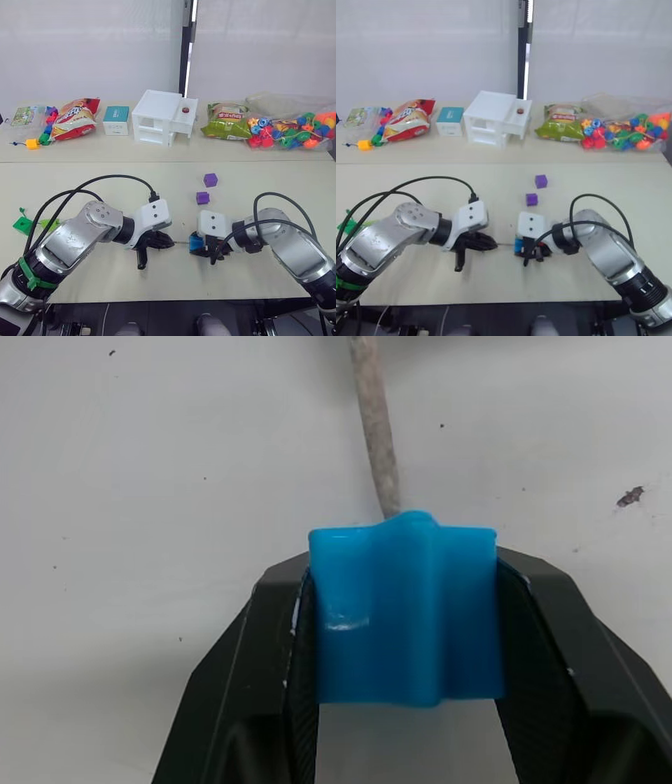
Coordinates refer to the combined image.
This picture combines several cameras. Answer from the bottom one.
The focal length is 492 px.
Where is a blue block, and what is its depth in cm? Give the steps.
Pixel: (406, 608)
Edge pixels: (401, 513), (412, 707)
Size in pixels = sqrt((412 - 401)^2 + (707 - 513)^2) = 194 px
Actual size ≈ 3.0 cm
Distance = focal length * actual size / size in pixels = 492 * 3.0 / 194 = 7.6 cm
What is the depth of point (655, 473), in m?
0.11
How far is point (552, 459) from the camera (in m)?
0.11
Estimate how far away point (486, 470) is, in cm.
11.0
